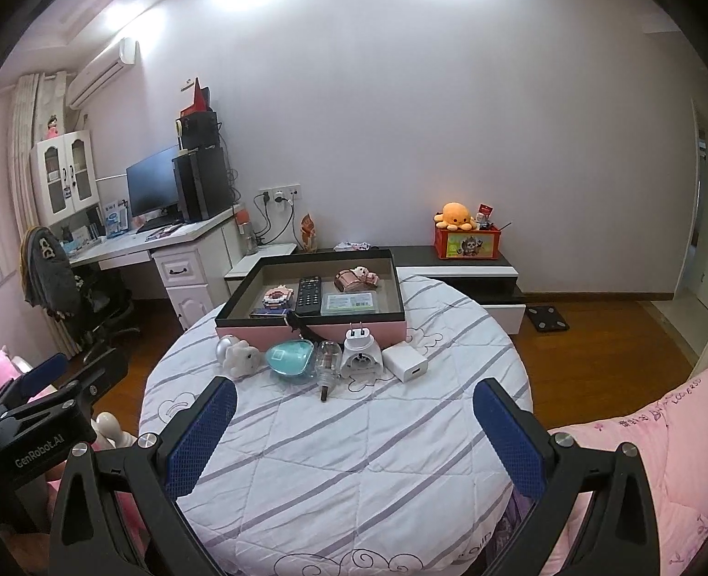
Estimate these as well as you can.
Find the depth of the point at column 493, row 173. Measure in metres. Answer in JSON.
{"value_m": 1.36}
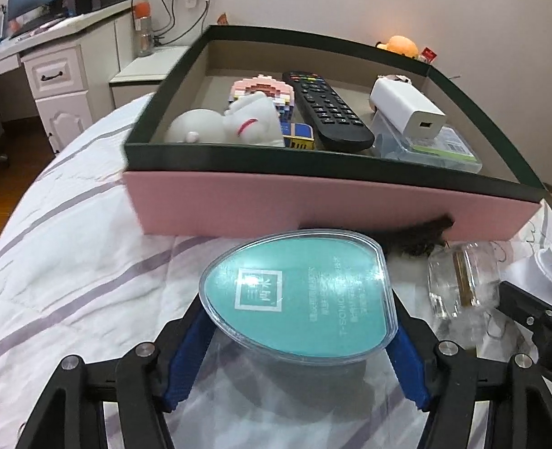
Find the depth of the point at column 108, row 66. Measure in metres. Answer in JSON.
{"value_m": 0.82}
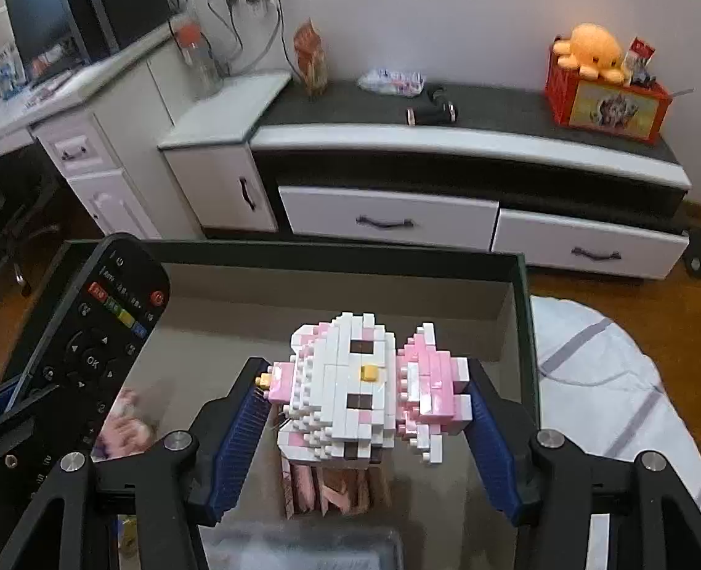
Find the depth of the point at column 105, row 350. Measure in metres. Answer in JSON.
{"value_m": 0.13}
